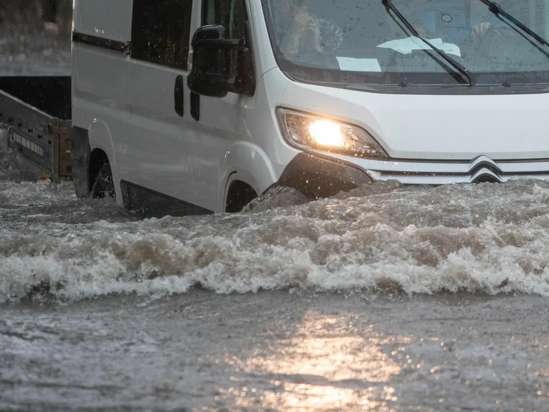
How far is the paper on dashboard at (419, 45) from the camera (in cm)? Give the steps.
Edge pixels: (376, 45), (460, 50)
Actual span ≈ 40.1 cm
Apparent span = √((460 − 376)² + (50 − 45)²) = 84 px
Focal length ≈ 3300 px
Depth = focal length × actual span ÷ apparent span = 3300 × 40.1 ÷ 84 = 1575.4 cm
